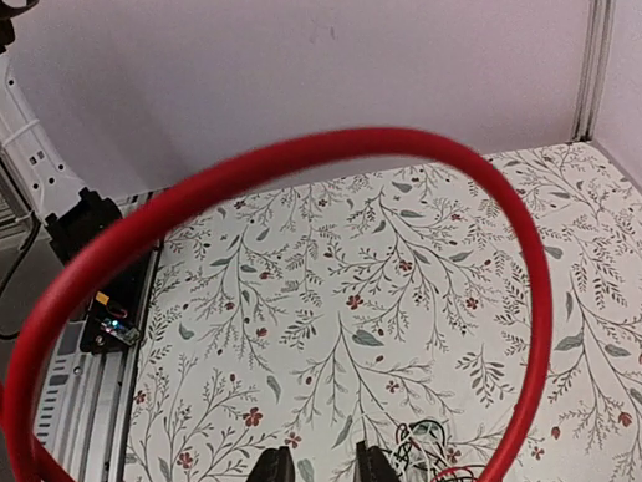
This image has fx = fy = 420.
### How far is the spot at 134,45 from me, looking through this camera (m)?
Its depth is about 0.518 metres.

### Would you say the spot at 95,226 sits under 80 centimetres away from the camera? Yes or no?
yes

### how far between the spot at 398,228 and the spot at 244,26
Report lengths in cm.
34.1 centimetres or so.

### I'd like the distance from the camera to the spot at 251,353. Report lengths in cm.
Maybe 42.3 centimetres.

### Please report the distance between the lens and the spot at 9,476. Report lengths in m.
About 0.327 metres.

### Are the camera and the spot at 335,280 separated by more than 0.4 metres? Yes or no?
yes

